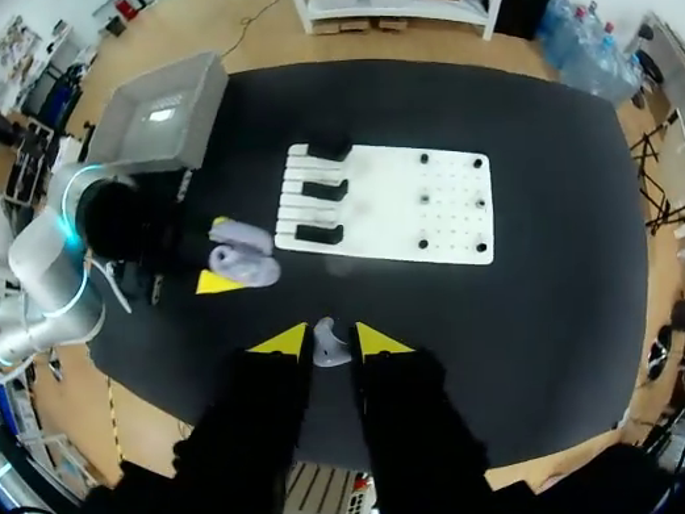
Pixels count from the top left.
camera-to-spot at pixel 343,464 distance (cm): 33
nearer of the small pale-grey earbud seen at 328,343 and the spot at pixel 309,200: small pale-grey earbud seen at 328,343
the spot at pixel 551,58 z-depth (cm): 101
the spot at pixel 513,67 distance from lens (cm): 110
